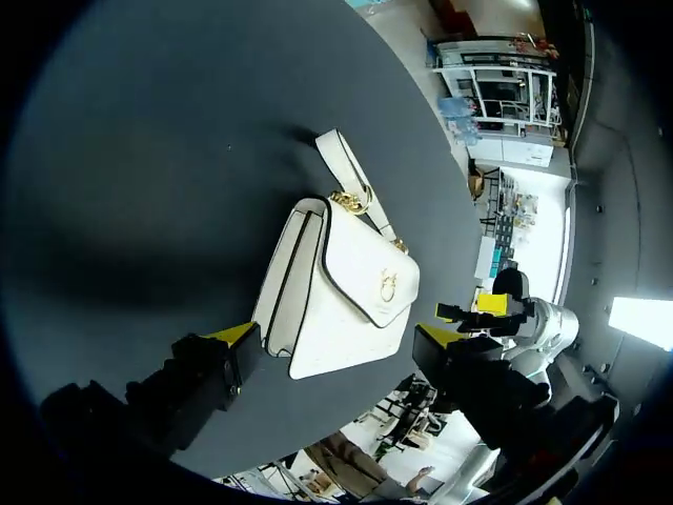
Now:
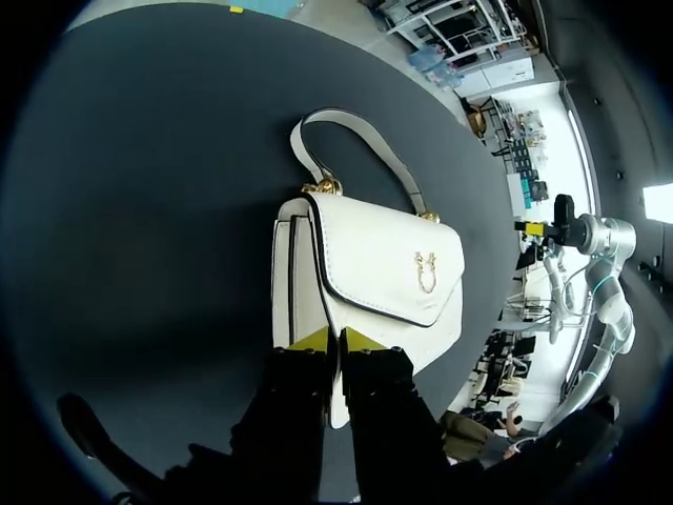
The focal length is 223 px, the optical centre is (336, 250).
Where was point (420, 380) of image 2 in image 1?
hidden
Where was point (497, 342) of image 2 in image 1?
[419, 393]
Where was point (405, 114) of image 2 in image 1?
[392, 103]
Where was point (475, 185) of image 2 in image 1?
[444, 216]
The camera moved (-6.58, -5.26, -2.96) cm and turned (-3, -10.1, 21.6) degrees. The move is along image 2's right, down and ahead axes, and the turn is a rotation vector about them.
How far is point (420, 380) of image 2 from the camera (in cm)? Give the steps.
Match in image 1: hidden, so can't triangulate
Depth ≈ 26.1 cm
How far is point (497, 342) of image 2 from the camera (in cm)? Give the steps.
Match in image 1: (419, 393)
Lens distortion: too large to triangulate
Depth ≈ 174.4 cm
